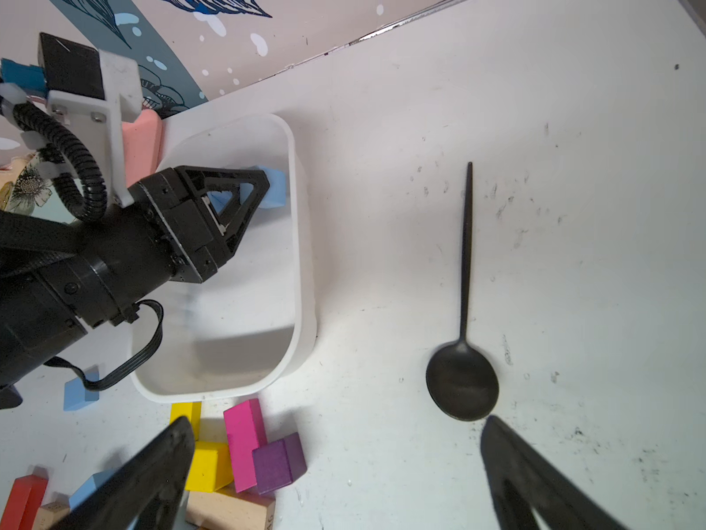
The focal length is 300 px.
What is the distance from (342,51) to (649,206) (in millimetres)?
351

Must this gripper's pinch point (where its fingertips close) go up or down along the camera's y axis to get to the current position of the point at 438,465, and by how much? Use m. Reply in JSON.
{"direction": "down", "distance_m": 0.089}

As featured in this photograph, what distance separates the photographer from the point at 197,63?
0.404 metres

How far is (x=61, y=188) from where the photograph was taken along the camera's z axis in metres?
0.160

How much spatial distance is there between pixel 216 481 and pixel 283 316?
13.3cm

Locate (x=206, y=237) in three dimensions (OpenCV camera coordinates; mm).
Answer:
(-94, -17, 185)

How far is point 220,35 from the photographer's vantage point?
0.379 metres

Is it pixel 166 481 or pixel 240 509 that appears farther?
pixel 240 509

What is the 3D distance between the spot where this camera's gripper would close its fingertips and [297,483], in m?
0.194

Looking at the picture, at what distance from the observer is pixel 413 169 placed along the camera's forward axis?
0.303 meters

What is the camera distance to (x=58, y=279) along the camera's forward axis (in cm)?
14.2

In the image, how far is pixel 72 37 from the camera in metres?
0.354

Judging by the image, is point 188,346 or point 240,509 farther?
point 188,346

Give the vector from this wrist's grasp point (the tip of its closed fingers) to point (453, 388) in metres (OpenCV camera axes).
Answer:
(0.077, 0.034, 0.127)

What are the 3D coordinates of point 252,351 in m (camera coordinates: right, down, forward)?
(-0.099, 0.078, 0.285)

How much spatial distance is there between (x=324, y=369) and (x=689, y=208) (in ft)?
1.007

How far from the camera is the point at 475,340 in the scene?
24.5 cm

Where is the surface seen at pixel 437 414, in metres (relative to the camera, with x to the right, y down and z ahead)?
(0.065, 0.108, 0.236)

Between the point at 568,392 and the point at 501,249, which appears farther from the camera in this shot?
the point at 501,249

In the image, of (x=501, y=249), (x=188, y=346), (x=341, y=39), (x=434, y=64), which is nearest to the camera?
(x=501, y=249)

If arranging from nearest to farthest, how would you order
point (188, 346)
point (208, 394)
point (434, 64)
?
point (208, 394) → point (188, 346) → point (434, 64)

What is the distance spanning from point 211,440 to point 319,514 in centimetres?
11.6

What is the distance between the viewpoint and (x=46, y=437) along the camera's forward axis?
0.318 meters

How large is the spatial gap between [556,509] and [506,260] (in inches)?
8.42

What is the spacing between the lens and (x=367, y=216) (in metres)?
0.299

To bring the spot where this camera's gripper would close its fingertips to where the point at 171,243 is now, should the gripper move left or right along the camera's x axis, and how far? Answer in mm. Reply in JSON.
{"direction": "left", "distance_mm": 110}

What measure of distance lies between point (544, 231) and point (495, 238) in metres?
0.037
